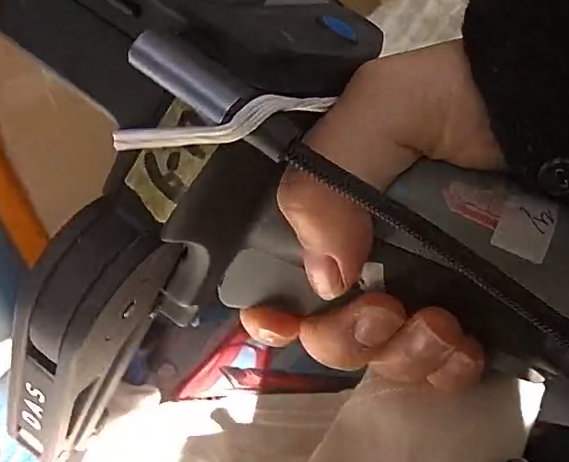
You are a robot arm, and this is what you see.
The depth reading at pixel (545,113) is 116 millimeters.
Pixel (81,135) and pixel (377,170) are 426 millimeters apart.
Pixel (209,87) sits 105 millimeters from the camera.
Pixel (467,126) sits 124 millimeters from the camera.
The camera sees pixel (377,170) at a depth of 124 millimeters.
